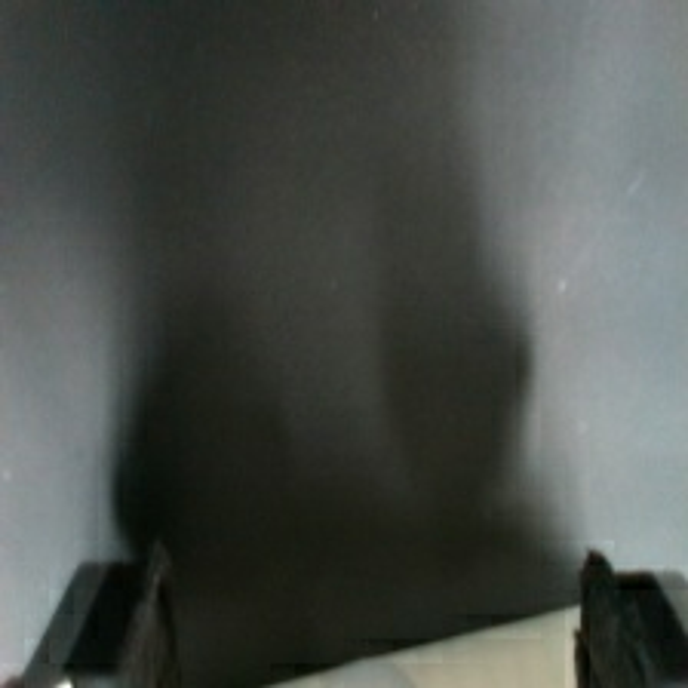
**Compute the depth of the pale strip at (462, 658) in camera coordinates. (in meters) Return JSON.**
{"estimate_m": 0.111}

**If I'm looking through this camera, how far away is pixel (69, 44)? (in meters) Return JSON.**
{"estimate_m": 0.063}

**How far from pixel (173, 277) is the pale strip at (462, 658)? (in meters) Return JSON.**
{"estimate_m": 0.079}

**If I drew a straight line from pixel (167, 370) to pixel (210, 523), how long would it be? (in meters) Return JSON.**
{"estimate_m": 0.020}

**Which is closest to the camera between pixel (173, 277) and pixel (459, 492)? Return JSON.**
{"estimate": "pixel (173, 277)"}

**What's the depth of pixel (167, 370) in this frame? (in meters) Return JSON.**
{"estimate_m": 0.079}

